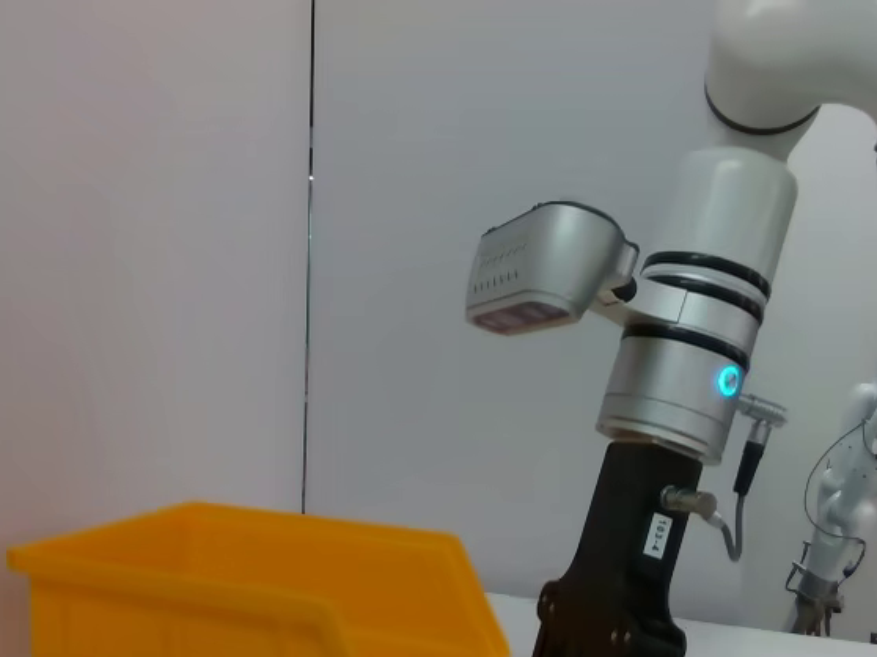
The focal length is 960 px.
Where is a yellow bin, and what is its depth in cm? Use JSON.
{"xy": [256, 631], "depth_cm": 42.4}
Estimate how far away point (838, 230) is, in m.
2.189
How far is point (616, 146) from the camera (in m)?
0.825
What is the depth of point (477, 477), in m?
0.873
